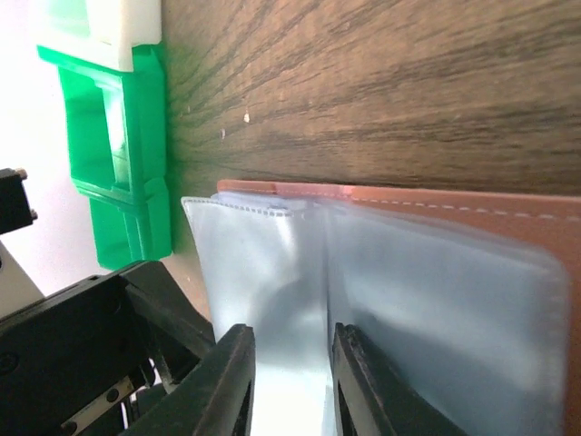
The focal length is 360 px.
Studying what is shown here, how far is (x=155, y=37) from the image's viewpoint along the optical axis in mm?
245

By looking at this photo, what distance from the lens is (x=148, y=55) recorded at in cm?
25.0

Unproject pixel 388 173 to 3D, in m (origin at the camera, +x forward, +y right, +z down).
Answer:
(0.075, 0.021, -0.010)

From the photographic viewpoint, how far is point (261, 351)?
0.112m

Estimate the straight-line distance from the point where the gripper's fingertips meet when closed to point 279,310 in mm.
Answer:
14

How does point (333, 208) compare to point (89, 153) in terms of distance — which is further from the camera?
point (89, 153)

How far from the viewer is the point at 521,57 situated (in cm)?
4.8

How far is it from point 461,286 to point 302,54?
2.82 inches

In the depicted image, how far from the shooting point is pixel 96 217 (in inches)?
17.01

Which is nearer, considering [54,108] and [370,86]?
[370,86]

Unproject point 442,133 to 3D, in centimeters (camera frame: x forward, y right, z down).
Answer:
(6.1, 2.7, -1.5)

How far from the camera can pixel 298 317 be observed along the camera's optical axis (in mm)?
103

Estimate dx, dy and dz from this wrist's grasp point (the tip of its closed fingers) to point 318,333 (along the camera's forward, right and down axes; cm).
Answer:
(0.6, 0.7, -0.1)

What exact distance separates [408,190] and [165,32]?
239 mm

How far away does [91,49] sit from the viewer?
22.1 cm

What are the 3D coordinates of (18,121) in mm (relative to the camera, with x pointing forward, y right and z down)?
(537, -414, -148)

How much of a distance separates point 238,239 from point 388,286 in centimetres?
5.3

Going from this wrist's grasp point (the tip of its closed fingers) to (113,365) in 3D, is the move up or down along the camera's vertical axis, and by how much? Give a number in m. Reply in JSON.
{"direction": "down", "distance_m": 0.033}

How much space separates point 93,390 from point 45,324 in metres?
0.040

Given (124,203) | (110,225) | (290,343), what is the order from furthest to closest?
(110,225)
(124,203)
(290,343)

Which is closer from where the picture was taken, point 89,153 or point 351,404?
point 351,404

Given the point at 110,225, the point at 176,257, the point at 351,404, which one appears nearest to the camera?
the point at 351,404

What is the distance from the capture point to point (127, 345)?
0.165 metres

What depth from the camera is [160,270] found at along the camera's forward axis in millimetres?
162

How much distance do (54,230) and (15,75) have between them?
0.241 m

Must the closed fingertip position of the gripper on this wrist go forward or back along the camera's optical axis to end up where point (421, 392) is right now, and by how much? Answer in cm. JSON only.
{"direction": "back", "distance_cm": 2.1}

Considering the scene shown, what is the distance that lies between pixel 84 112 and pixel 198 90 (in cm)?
24.8
